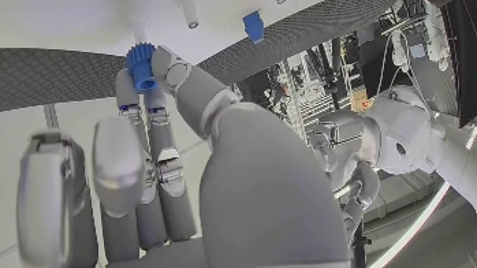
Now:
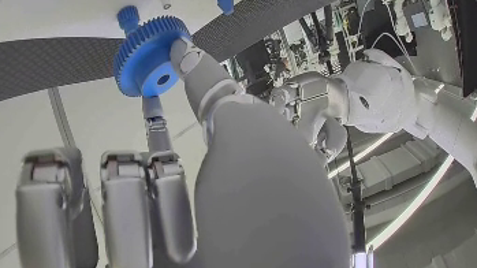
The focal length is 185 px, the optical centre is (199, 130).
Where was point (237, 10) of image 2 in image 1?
[258, 36]
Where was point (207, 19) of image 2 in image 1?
[225, 44]
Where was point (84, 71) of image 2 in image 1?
[77, 90]
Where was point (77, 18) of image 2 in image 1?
[70, 25]
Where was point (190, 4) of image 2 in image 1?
[215, 25]
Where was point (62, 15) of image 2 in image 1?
[49, 18]
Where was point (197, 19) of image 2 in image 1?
[217, 43]
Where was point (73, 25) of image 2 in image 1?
[64, 34]
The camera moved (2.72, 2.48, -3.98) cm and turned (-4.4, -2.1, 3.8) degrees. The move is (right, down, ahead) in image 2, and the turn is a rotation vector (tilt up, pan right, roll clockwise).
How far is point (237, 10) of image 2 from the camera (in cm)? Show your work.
Match in image 1: (258, 36)
Lens distortion: too large to triangulate
Estimated depth ≈ 29.5 cm
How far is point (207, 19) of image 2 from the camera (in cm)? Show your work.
Match in image 1: (225, 44)
Lens distortion: too large to triangulate
Estimated depth ≈ 26.8 cm
